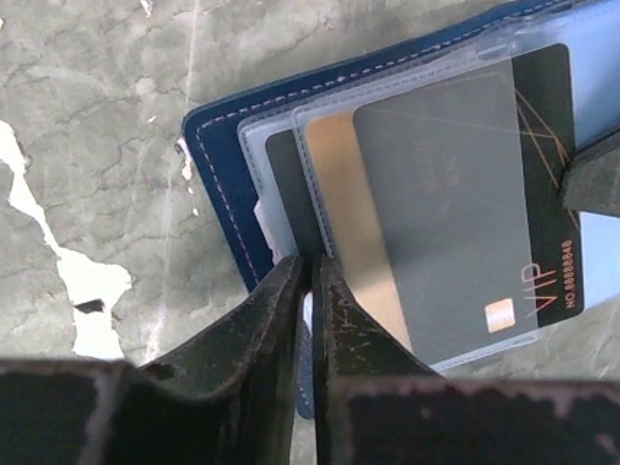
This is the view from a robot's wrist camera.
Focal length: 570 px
Looking from the camera, how much further away is the surface at (x=322, y=225) than the surface at (x=391, y=380)?
4.3 inches, approximately.
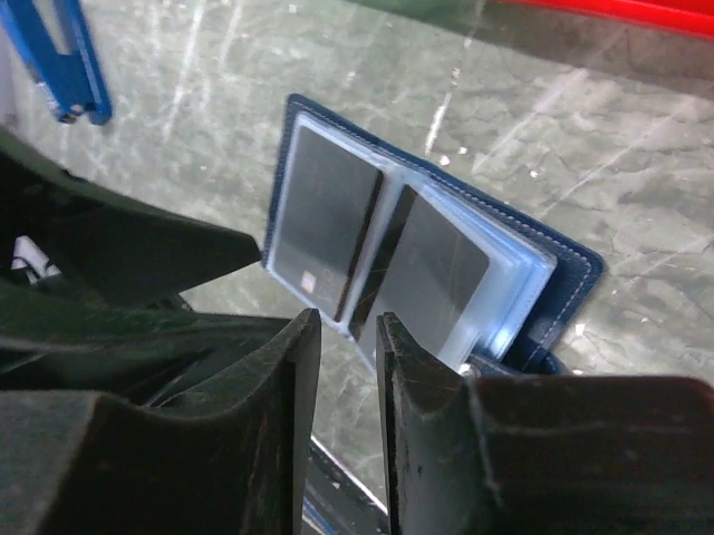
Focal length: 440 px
Looking from the camera, how much further away is the surface at (x=301, y=26) than the surface at (x=668, y=197)?
2.8 inches, approximately.
